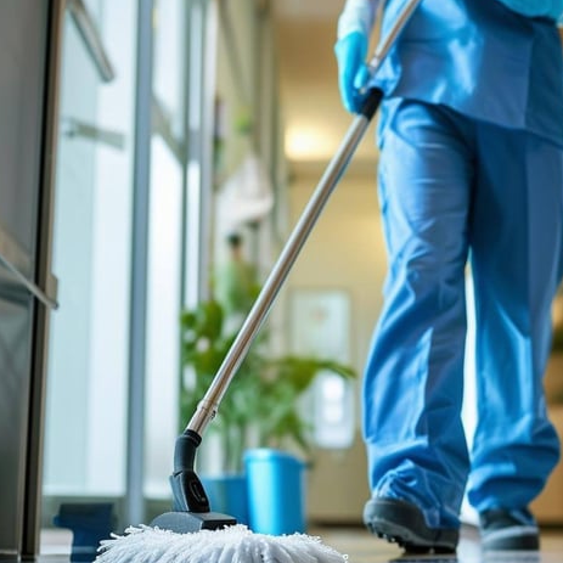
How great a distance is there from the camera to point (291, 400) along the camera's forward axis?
403 cm

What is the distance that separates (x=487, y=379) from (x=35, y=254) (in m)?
0.77

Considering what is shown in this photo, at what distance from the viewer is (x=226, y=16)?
4.19 metres

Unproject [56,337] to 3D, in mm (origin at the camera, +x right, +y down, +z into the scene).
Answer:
(-362, 90, 1836)

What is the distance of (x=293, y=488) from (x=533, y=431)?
1.49 metres

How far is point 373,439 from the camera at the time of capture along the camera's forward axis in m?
1.60

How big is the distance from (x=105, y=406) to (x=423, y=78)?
39.6 inches

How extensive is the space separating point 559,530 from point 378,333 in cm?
510

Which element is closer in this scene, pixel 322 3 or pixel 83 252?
pixel 83 252

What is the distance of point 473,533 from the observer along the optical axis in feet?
15.0

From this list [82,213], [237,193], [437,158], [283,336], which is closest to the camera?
[437,158]

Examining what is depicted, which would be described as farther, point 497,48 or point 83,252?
point 83,252

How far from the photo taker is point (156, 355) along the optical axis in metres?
3.09

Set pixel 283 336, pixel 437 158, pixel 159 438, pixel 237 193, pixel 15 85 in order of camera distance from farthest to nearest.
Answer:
1. pixel 283 336
2. pixel 237 193
3. pixel 159 438
4. pixel 437 158
5. pixel 15 85

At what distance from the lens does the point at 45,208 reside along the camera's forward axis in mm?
1423

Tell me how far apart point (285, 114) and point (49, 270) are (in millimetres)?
6362

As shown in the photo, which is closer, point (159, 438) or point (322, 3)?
point (159, 438)

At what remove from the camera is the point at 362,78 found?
1.78 metres

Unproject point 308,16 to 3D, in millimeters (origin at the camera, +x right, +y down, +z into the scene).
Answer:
(144, -1429, 6206)

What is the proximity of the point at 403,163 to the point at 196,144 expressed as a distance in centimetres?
195

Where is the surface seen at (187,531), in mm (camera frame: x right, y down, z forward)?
(-83, 223, 1010)

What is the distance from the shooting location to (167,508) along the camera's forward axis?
2.89 metres

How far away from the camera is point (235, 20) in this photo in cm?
455
